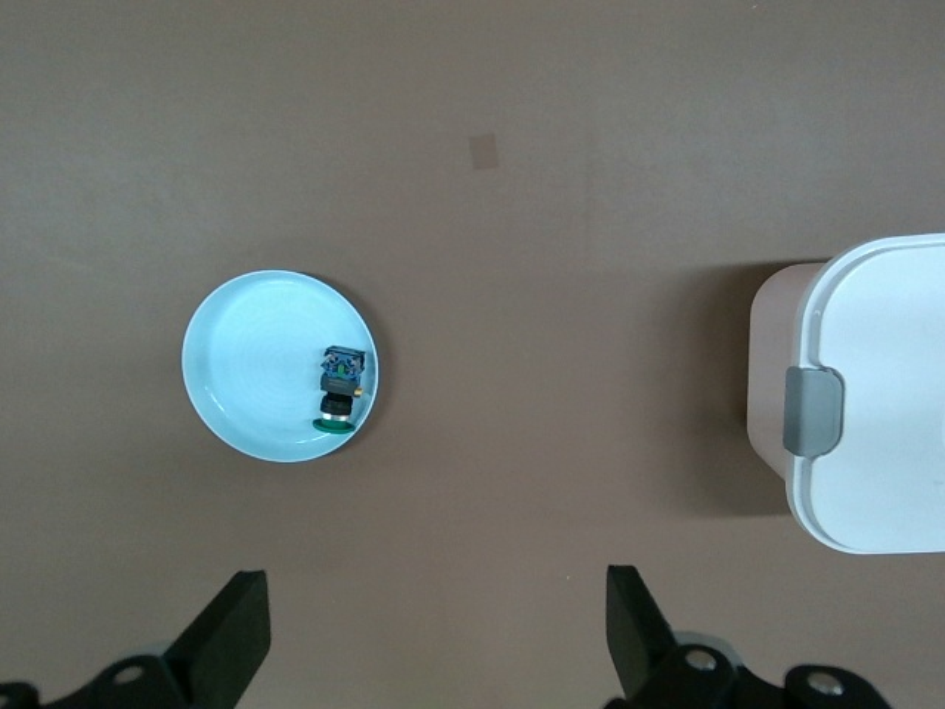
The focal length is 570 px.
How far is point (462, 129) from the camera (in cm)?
51.1
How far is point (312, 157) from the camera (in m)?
0.52
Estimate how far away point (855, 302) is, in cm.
39.0
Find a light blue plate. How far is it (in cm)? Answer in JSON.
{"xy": [257, 338], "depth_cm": 54.8}
